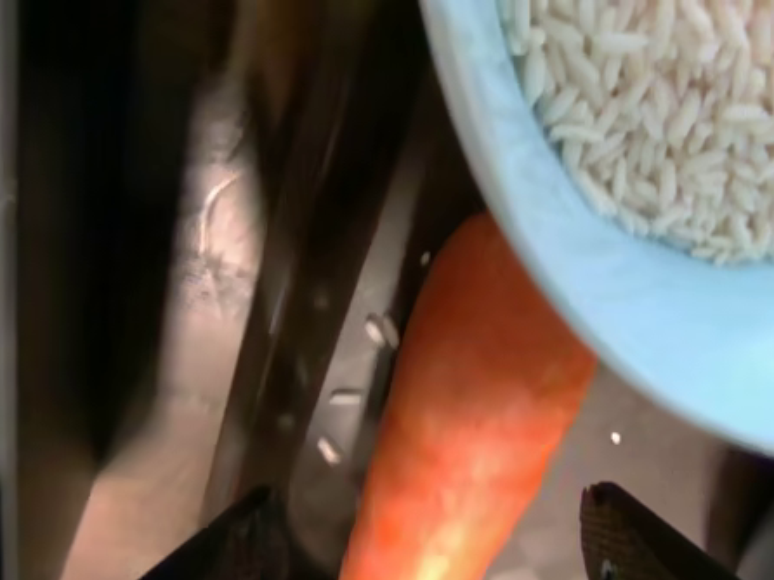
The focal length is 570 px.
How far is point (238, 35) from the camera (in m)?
0.08
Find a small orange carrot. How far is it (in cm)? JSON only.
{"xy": [465, 433], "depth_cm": 8.2}
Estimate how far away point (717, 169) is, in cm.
7.6
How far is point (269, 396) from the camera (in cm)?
11.4
